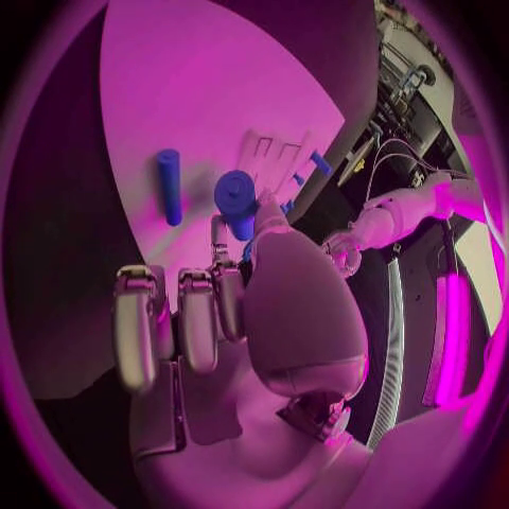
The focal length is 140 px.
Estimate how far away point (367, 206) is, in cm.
30.6
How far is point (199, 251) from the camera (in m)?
0.20
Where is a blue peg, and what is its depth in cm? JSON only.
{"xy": [169, 186], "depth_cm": 7.7}
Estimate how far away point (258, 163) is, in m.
0.13
